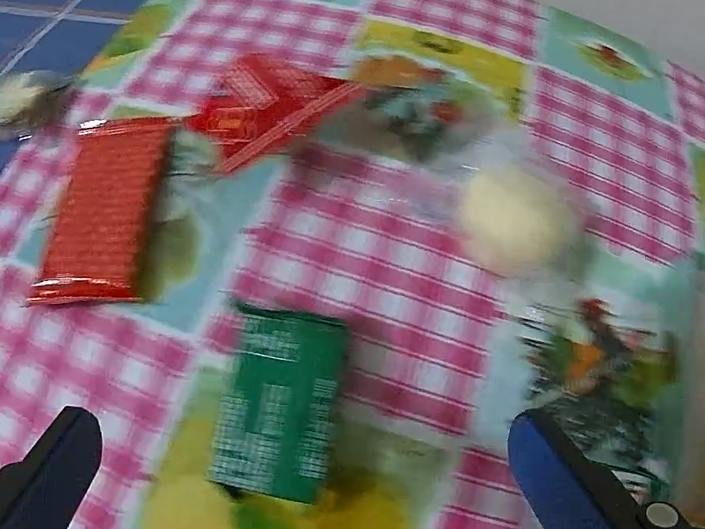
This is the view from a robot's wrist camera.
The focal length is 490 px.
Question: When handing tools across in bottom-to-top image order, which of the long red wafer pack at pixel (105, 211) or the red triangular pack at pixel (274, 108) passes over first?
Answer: the long red wafer pack

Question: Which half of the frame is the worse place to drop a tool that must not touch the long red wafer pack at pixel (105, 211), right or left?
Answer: left

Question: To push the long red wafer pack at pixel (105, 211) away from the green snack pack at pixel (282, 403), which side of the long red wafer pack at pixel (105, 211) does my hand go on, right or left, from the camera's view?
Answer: right

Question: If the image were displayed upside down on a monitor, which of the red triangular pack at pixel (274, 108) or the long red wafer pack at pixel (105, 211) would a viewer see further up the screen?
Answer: the long red wafer pack

